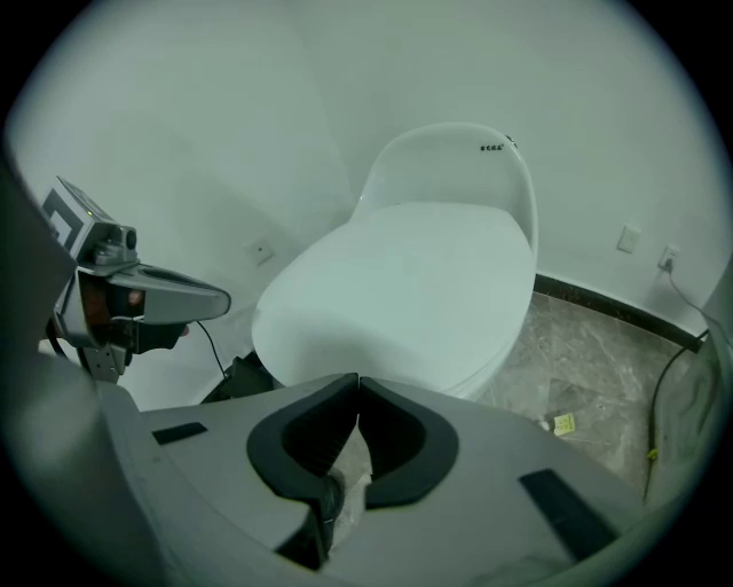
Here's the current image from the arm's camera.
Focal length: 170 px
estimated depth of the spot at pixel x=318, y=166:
63.3 centimetres
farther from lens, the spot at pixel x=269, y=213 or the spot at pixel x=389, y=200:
The spot at pixel x=269, y=213
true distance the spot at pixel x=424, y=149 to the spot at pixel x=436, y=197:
11.3 centimetres
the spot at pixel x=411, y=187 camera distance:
35.1 centimetres
